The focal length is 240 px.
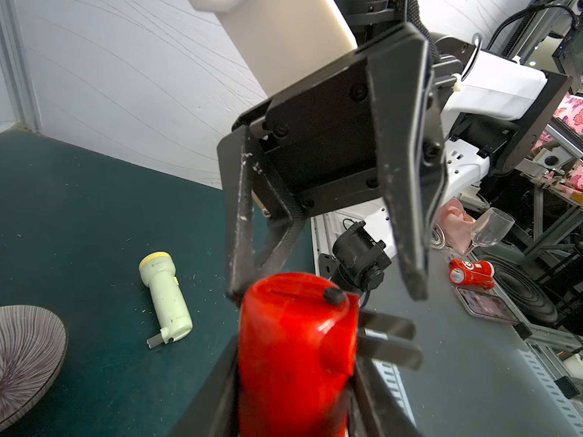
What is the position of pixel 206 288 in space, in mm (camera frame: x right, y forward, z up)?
(-140, 407, -107)

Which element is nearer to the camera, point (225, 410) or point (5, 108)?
point (225, 410)

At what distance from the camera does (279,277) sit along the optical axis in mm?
87

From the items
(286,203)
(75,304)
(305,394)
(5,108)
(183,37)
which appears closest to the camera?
(305,394)

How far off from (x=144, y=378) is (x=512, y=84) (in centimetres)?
53.9

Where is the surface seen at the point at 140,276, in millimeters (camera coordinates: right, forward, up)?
(-235, 385, -84)

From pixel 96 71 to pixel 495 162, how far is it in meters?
0.81

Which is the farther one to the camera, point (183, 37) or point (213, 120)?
point (213, 120)

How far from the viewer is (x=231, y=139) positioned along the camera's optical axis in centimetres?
12.6

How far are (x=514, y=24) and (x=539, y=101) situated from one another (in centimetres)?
30.9

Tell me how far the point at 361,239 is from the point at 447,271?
433 mm

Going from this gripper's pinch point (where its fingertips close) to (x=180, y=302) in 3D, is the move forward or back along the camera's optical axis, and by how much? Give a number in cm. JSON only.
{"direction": "forward", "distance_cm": 24.4}

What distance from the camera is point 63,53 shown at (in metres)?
0.53

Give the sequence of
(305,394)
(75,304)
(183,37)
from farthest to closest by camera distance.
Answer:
1. (183,37)
2. (75,304)
3. (305,394)

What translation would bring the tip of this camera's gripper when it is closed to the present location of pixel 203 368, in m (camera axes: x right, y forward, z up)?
(-0.113, 0.224, -0.133)

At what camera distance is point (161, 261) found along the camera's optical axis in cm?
36.9

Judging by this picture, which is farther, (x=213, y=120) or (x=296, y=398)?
(x=213, y=120)

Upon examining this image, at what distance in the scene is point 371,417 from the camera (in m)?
0.06

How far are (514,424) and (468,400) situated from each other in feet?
0.25

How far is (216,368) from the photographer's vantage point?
0.08 meters

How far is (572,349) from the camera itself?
0.58 meters

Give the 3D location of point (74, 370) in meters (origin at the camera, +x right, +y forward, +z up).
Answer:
(-0.242, 0.278, -0.159)

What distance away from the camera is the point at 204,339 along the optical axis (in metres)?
0.35

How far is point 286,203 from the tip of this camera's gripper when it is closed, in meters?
0.07

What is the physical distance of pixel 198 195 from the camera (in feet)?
1.90

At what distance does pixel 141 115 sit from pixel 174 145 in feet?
0.31

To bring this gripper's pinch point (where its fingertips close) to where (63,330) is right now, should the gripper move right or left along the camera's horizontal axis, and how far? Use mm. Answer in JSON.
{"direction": "left", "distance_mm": 233}
